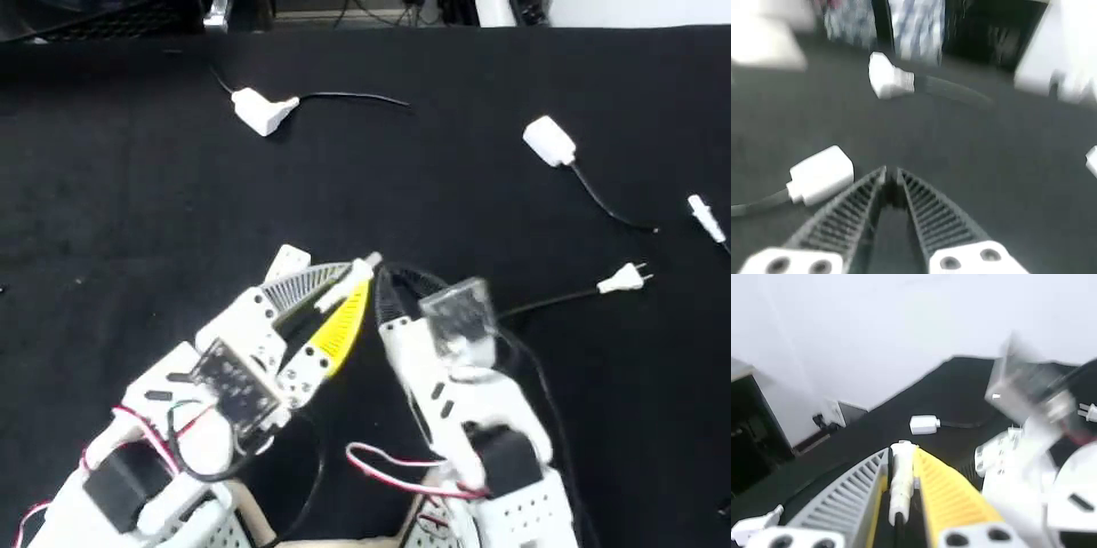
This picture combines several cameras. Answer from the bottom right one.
Prompt: How far off is the white plug located at x=900, y=482 from whoever took this picture? Measure in millimeters. Digits only.
Response: 117

Prompt: How far away does pixel x=800, y=522 sit from the point where this was shot? Measure in millimeters. Digits only.
Response: 78

Prompt: Of pixel x=785, y=388 and pixel x=805, y=461, which one is farther from the camera?
Response: pixel x=785, y=388

Prompt: I'd like to know the distance between pixel x=825, y=386 and the white plug located at x=900, y=482. Measure in millimeters. Digits only.
Response: 1568

Prompt: Estimate the extra distance from the camera to pixel x=825, y=386 compared with pixel x=1006, y=321. Measure in millimeters. Digits only.
Response: 894

Prompt: Please estimate how far pixel x=1016, y=283 lies from pixel x=1055, y=283. Measure in millimeters. Digits only.
Response: 88

